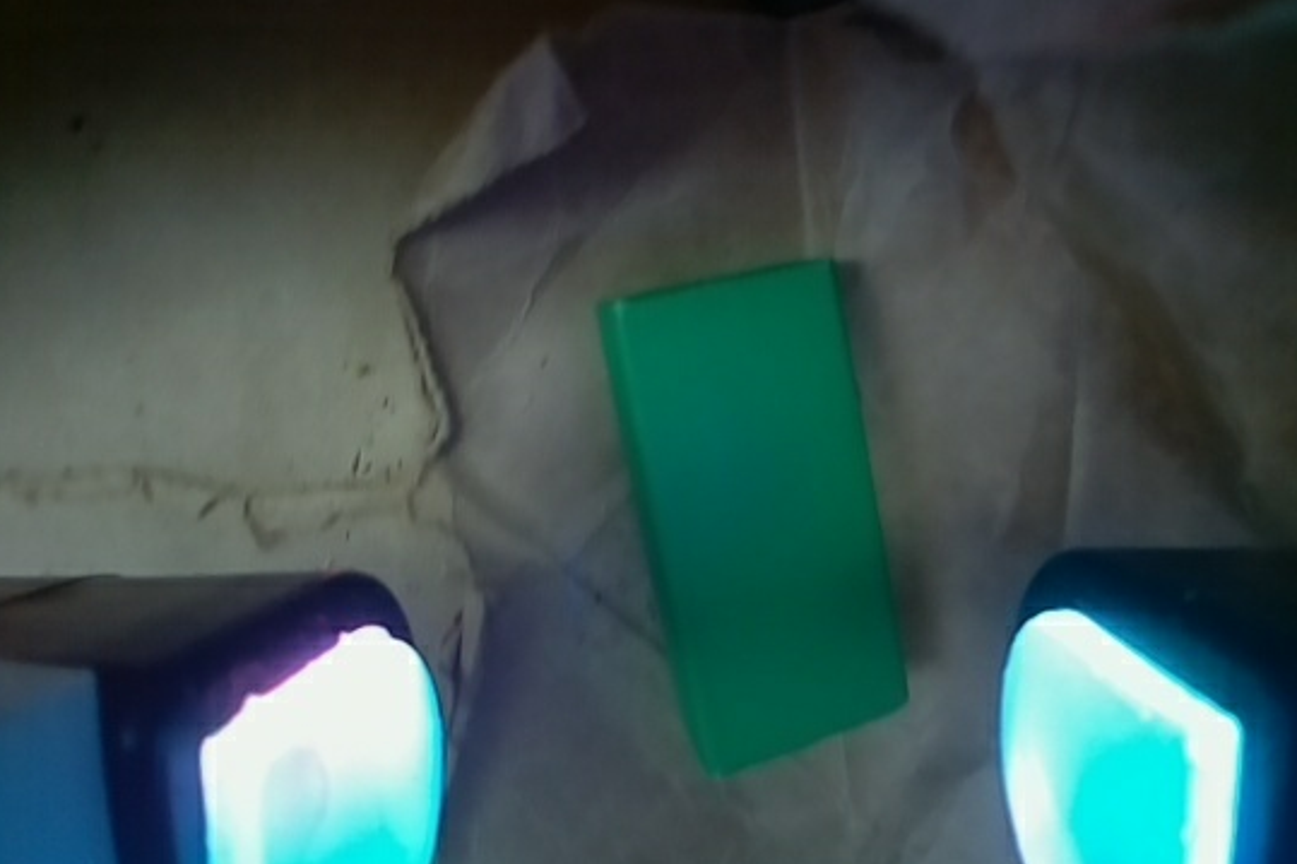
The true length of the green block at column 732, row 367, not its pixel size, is 60 millimetres.
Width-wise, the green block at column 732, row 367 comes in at 30 millimetres.
